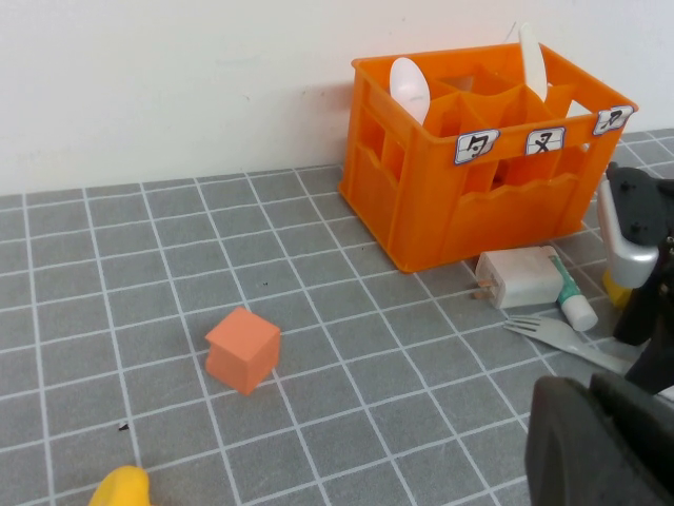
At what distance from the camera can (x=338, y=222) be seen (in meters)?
0.579

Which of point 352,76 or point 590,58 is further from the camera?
point 590,58

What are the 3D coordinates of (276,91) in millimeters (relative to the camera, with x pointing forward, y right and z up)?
(583, -52, 156)

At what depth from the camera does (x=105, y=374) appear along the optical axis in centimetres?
42.8

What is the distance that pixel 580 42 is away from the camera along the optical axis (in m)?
0.660

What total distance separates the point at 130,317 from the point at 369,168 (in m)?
0.230

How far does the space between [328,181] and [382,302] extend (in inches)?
6.66

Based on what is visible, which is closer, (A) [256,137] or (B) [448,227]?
(B) [448,227]

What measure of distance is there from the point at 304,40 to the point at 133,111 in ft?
0.528

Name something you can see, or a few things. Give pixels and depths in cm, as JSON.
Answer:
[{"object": "glue stick", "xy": [569, 300], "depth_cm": 51.0}, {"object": "white block", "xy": [521, 276], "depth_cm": 50.7}]

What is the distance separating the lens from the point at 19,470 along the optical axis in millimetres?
372

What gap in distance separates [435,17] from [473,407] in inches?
14.04

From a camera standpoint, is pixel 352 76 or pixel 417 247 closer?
pixel 417 247

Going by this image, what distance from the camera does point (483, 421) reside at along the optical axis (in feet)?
1.418

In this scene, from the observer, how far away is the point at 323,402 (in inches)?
16.90

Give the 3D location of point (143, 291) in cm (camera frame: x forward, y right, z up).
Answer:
(48.9, -14.5, -2.3)

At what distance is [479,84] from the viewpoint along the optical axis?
0.598 metres

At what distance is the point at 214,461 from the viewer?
1.275 feet
